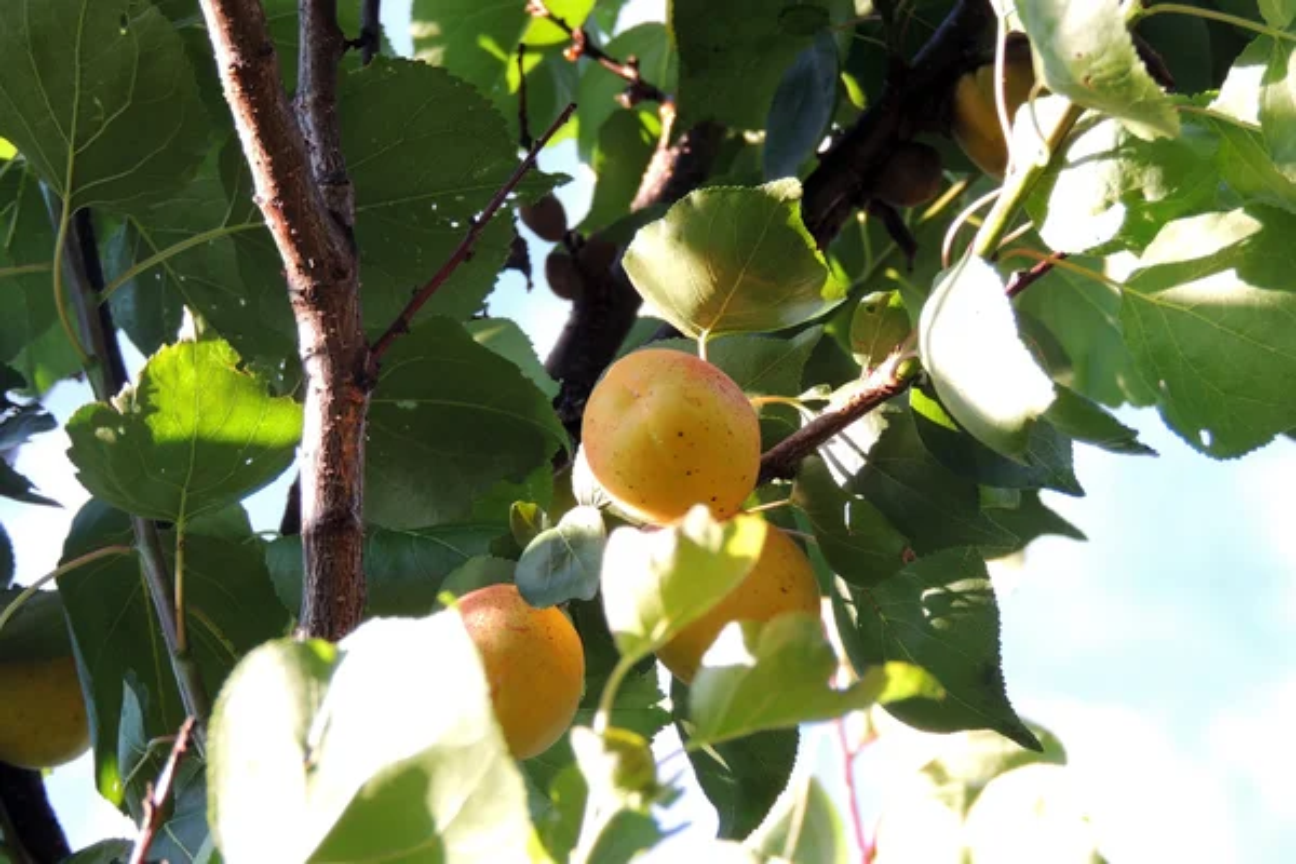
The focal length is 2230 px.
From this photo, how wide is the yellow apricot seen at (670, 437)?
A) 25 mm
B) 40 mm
B
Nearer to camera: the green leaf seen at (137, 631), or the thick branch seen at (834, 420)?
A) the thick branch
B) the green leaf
A
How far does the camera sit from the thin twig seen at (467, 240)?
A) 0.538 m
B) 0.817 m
A
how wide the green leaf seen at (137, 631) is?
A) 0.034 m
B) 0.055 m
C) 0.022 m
B
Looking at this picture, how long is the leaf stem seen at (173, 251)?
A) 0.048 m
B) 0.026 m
A
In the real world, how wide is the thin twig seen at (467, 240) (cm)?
0.3 cm
